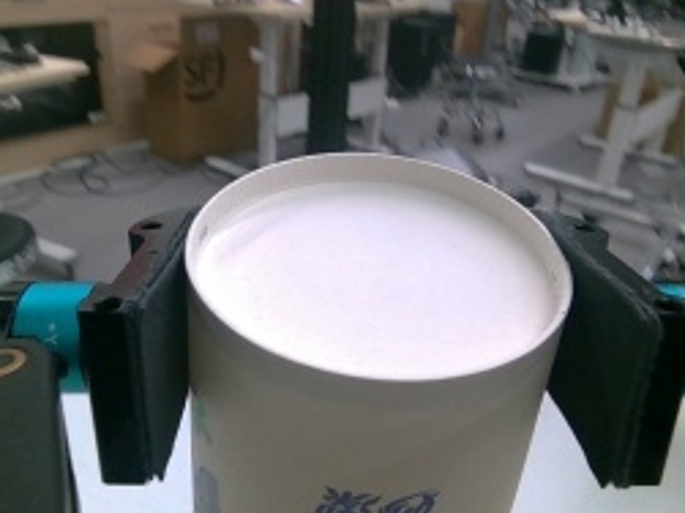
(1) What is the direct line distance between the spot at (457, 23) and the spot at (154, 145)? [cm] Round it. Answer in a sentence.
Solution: The actual distance between the spot at (457, 23) and the spot at (154, 145) is close to 281 centimetres.
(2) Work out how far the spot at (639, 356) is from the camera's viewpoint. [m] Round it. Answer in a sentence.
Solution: The z-distance from the camera to the spot at (639, 356) is 0.08 metres.
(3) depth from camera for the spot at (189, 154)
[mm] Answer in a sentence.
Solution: The depth of the spot at (189, 154) is 2640 millimetres.
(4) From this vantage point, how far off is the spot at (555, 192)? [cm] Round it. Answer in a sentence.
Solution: Looking through the camera, the spot at (555, 192) is about 261 centimetres away.
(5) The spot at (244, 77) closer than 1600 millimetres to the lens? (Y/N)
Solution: N
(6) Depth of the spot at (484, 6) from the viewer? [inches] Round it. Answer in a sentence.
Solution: The distance from the camera to the spot at (484, 6) is 190 inches.
